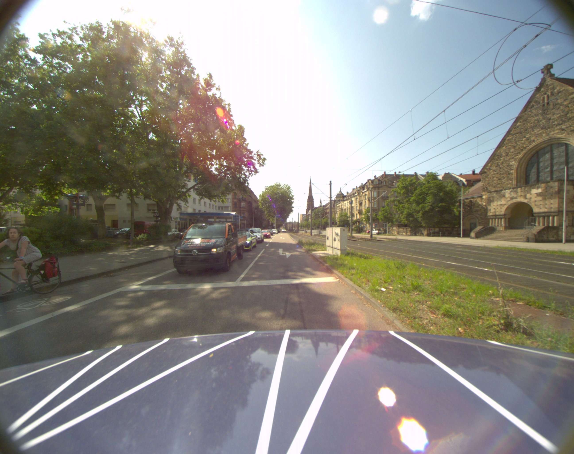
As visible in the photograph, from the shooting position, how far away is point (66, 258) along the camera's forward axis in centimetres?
1080

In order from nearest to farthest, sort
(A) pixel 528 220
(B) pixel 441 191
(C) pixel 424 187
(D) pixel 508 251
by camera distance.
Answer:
(D) pixel 508 251 < (A) pixel 528 220 < (B) pixel 441 191 < (C) pixel 424 187

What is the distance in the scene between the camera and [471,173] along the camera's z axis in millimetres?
76179

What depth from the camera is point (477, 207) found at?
3450 cm

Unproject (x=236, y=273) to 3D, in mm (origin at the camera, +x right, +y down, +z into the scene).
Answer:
(-2036, 1734, 7920)

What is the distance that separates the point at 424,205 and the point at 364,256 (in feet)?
112

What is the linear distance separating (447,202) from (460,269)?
117 ft

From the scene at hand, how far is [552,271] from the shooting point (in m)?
7.21

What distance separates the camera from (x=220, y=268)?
698cm

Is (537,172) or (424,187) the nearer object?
(537,172)

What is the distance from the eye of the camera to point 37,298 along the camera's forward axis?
5.19 m

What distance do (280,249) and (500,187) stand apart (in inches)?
1463

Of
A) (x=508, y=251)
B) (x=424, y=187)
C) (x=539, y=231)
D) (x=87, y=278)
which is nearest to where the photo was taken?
(x=87, y=278)

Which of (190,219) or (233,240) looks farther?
(190,219)

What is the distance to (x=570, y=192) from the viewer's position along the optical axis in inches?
871

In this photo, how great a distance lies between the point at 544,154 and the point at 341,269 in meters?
38.4

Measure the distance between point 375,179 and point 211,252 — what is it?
7535cm

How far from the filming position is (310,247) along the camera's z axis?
1607 cm

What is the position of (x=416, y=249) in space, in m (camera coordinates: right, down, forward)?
(8.99, 1.44, 14.11)

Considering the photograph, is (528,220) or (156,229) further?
(528,220)

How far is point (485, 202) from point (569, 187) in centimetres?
1130

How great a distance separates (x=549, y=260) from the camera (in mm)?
9560

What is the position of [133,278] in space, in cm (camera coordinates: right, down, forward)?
(-574, 184, 749)
